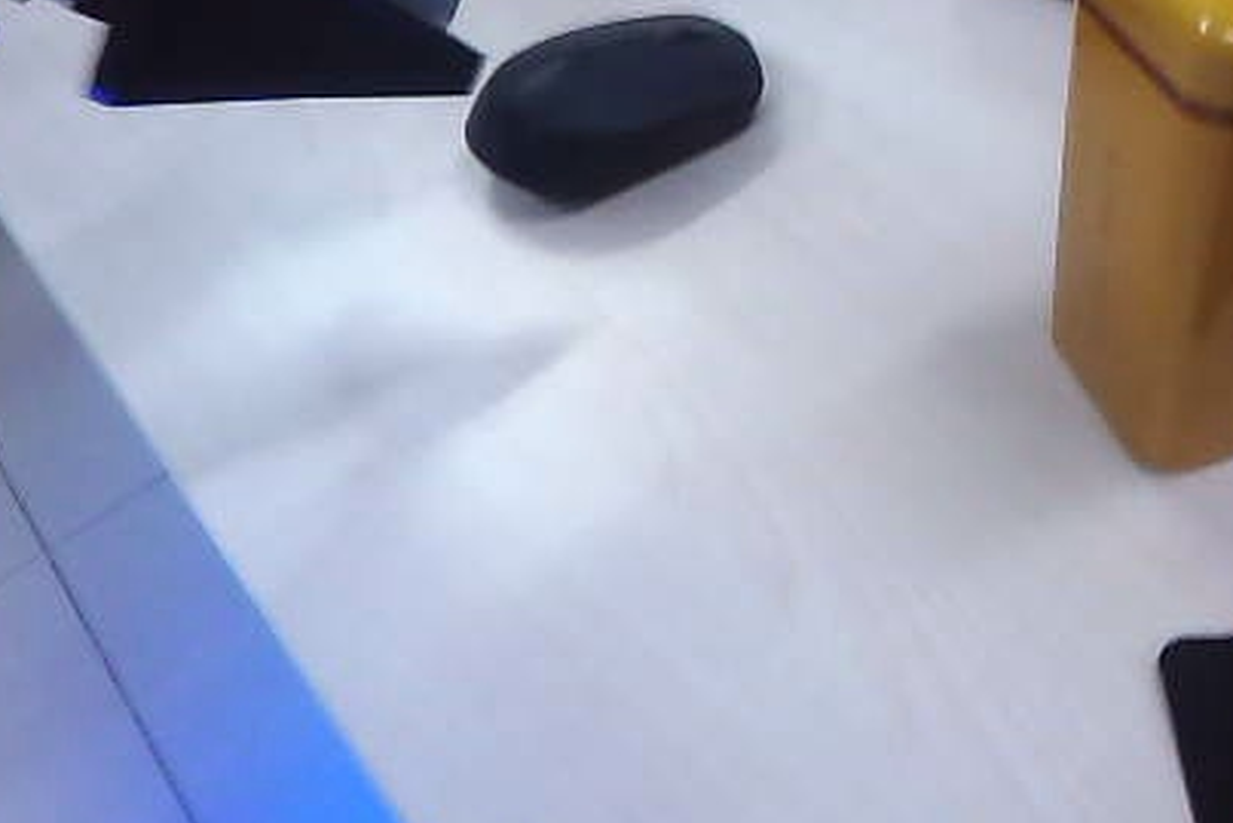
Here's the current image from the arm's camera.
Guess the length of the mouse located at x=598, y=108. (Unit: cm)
9.4 cm.
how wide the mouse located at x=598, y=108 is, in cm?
5.4 cm.
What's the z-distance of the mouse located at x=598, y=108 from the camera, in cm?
42.8 cm.
